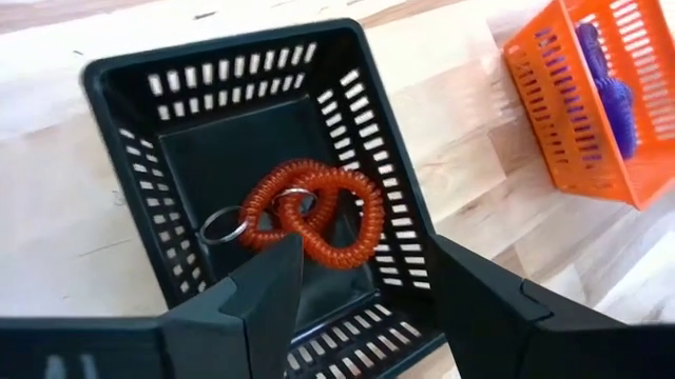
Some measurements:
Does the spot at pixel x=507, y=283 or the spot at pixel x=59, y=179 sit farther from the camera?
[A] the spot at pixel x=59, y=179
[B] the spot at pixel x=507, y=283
A
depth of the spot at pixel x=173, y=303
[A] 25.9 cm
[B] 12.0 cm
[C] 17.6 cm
B
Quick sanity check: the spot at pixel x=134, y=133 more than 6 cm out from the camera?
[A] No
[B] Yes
B
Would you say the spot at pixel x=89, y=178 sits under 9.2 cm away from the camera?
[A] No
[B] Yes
A
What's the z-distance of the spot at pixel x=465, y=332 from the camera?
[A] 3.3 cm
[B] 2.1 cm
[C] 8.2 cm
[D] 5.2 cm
C
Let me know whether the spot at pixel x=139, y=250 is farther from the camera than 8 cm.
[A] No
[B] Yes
B
